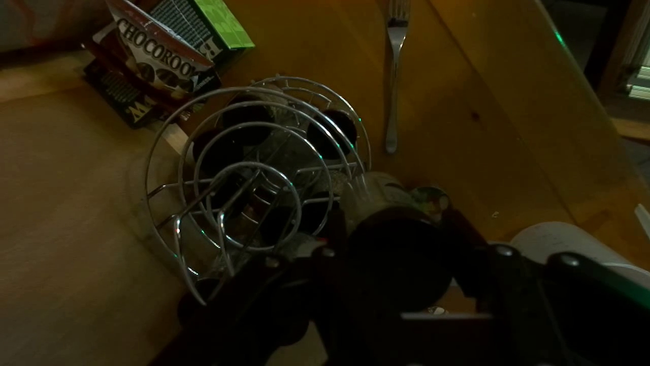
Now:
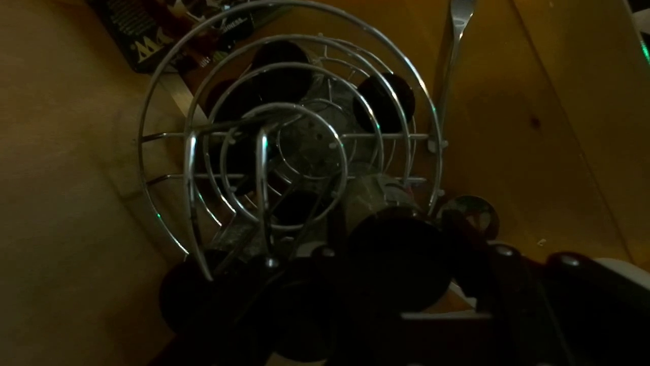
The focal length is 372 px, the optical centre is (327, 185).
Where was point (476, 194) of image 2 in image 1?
[434, 182]
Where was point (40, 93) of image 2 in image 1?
[68, 175]
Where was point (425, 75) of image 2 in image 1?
[375, 88]
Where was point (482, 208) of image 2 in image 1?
[440, 193]
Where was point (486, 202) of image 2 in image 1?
[440, 190]
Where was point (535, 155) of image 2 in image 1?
[479, 144]
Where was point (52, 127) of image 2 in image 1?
[82, 200]
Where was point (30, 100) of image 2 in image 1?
[62, 183]
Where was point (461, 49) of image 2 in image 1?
[401, 62]
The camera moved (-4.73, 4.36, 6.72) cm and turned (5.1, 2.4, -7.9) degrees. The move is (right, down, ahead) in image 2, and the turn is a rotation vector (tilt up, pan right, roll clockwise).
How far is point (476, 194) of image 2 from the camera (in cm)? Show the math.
Match in image 1: (434, 182)
Lens distortion: small
Corrected for the turn = (434, 182) rotated by (-5.1, -2.4, 7.9) degrees = (415, 229)
Parallax in x = 415 - 476 = -61 px
Pixels from centre = 415 - 327 = 88 px
Depth = (focal length * move right - pixels from centre * move ahead) / parallax = (372 * (-4.73) - 88 * 6.72) / (-61) = (-1759.56 - 591.36) / (-61) = -2350.92 / (-61) = 38.5 cm
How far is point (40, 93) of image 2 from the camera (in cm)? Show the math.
Match in image 1: (68, 175)
Lens distortion: small
Corrected for the turn = (68, 175) rotated by (-5.1, -2.4, 7.9) degrees = (47, 171)
Parallax in y = 171 - 93 = 78 px
Pixels from centre = 171 - 185 = -14 px
Depth = (focal length * move down - pixels from centre * move ahead) / parallax = (372 * 4.36 - (-14) * 6.72) / 78 = (1621.92 - (-94.08)) / 78 = 1716 / 78 = 22.0 cm
